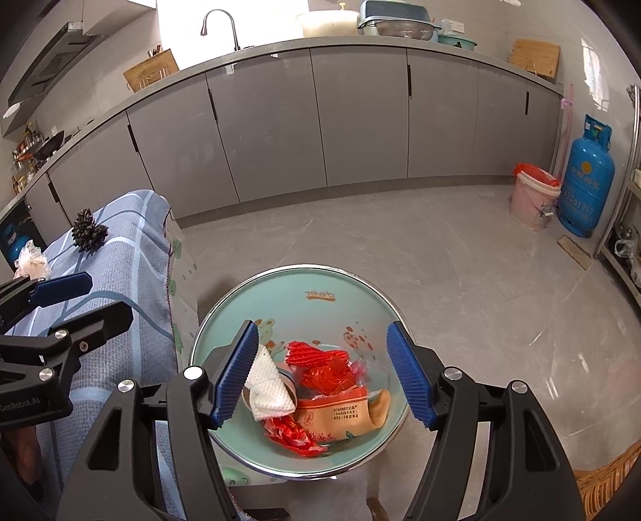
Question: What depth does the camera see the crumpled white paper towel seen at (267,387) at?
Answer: It's 9.9 inches away.

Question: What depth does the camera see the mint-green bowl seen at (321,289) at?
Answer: It's 11.4 inches away.

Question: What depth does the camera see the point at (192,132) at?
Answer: It's 33.1 inches away.

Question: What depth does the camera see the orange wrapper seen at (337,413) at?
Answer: It's 8.1 inches away.

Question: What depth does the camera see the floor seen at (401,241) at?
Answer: It's 35.7 inches away.

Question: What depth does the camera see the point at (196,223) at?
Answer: It's 45.8 inches away.

